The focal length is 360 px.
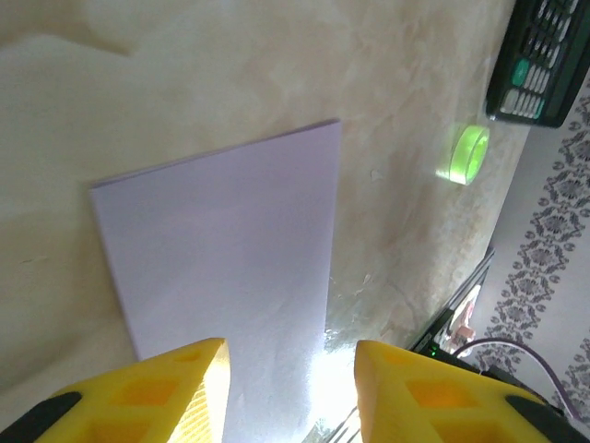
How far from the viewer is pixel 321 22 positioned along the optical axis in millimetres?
119

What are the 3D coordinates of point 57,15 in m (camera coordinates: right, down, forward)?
(-0.043, -0.039, 0.067)

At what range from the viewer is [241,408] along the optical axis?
16.9 cm

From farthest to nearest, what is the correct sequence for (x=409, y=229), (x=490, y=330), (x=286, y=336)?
(x=490, y=330) > (x=409, y=229) > (x=286, y=336)

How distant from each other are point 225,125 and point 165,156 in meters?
0.021

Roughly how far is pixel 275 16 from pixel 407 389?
10.2cm

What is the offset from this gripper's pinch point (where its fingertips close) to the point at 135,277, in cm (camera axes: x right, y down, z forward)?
(-4.3, -2.0, 0.6)

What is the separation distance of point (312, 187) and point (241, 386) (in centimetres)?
9.3

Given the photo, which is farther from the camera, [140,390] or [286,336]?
[286,336]

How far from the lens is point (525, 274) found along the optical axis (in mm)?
622

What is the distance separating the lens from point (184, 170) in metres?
0.100

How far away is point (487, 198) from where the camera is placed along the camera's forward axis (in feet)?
1.427

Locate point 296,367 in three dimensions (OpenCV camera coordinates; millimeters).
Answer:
(4, 78, 197)

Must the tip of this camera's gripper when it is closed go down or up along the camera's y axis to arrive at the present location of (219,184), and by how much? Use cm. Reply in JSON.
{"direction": "up", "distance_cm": 4.7}

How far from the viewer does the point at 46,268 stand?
0.081 m

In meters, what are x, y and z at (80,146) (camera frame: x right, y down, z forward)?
(-0.045, -0.017, 0.078)

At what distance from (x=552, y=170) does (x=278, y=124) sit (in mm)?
600

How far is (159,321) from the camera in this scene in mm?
112

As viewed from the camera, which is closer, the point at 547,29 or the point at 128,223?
the point at 128,223

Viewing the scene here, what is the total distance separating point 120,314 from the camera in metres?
0.100

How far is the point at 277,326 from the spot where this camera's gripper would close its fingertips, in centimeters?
7.5

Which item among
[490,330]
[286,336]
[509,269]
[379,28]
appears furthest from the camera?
[490,330]

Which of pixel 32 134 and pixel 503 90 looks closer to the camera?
pixel 32 134

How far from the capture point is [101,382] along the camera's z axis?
0.223ft

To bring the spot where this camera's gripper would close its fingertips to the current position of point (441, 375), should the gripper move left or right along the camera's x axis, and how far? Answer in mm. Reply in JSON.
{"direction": "right", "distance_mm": 29}
